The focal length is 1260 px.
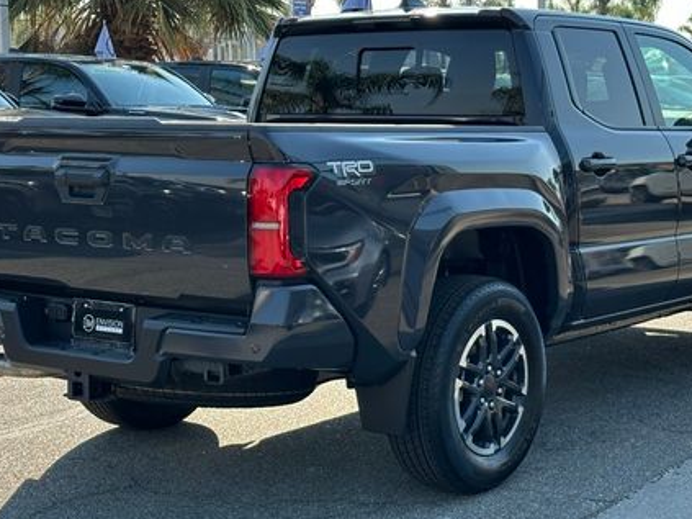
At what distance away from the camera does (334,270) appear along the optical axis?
4.13 m

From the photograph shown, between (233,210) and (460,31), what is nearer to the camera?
(233,210)

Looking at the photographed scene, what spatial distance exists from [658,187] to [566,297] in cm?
90

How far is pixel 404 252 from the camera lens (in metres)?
4.32

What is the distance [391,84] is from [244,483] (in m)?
1.85

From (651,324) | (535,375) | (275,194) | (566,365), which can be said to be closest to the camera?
(275,194)

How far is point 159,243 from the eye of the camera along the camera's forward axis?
166 inches

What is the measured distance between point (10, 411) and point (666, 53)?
11.9 ft

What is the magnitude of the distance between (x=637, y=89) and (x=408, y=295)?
209 cm

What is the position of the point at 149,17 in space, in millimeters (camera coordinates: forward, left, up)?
(18458, 2872, 3544)

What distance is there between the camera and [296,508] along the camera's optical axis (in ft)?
15.3

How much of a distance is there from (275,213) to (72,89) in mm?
7825

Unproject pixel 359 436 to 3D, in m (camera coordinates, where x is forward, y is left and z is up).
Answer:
(5.58, -0.06, -0.78)

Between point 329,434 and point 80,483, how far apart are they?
1150 mm

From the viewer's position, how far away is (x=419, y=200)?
14.4ft

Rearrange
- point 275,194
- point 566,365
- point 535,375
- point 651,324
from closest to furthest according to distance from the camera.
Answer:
point 275,194 → point 535,375 → point 566,365 → point 651,324

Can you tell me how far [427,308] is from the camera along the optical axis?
4.42 meters

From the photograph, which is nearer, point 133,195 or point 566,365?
point 133,195

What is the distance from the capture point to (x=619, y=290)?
5.51 m

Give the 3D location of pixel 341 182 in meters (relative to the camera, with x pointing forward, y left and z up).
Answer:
(4.10, 0.02, 0.25)

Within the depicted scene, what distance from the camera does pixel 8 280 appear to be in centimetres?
475

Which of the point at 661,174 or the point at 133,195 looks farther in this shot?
the point at 661,174

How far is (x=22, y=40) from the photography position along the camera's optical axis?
19229 mm
